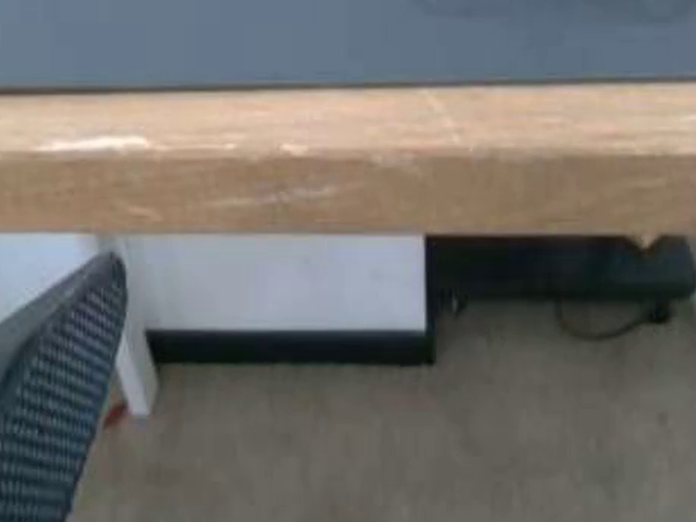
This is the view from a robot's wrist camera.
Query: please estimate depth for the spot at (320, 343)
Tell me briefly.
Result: 114 cm from the camera.
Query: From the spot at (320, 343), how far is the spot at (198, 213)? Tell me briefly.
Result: Around 94 cm, point to point.
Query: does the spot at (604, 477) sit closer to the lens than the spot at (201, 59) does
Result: No
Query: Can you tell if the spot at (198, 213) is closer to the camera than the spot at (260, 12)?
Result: Yes
